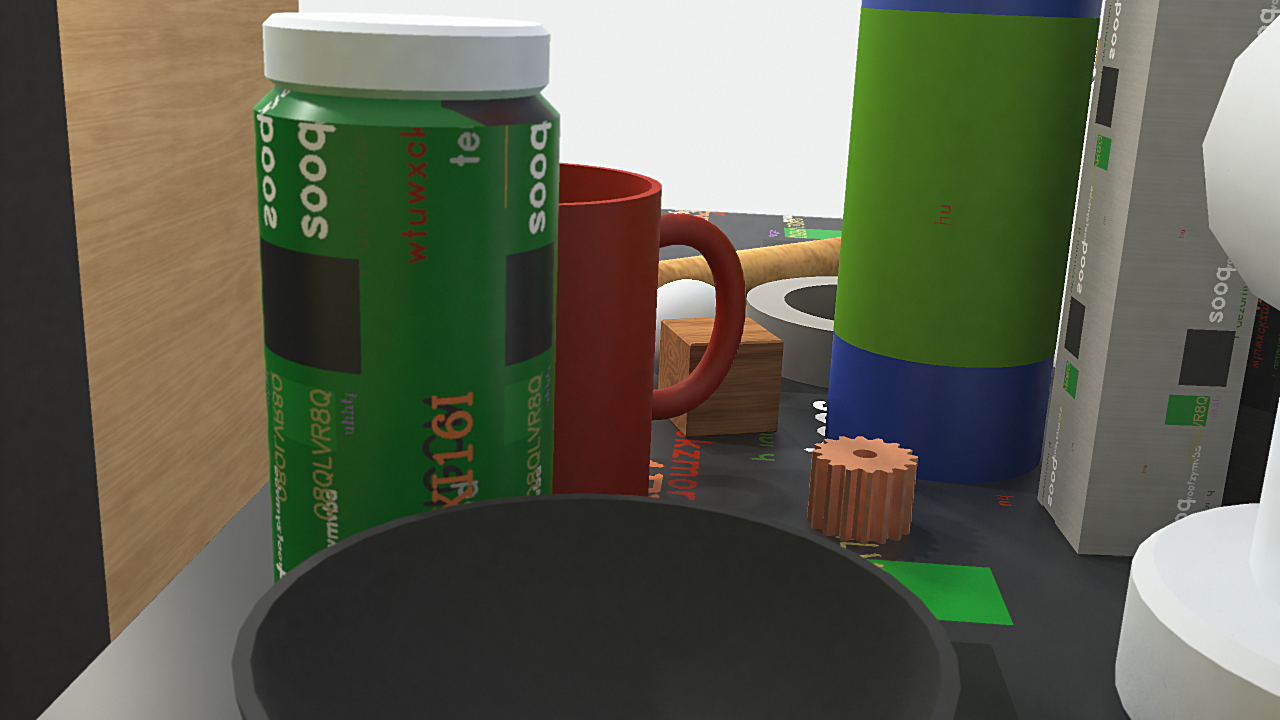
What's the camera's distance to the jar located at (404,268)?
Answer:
0.269 m
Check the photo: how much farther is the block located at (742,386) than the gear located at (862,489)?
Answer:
0.085 m
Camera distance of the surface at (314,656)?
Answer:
0.244 m
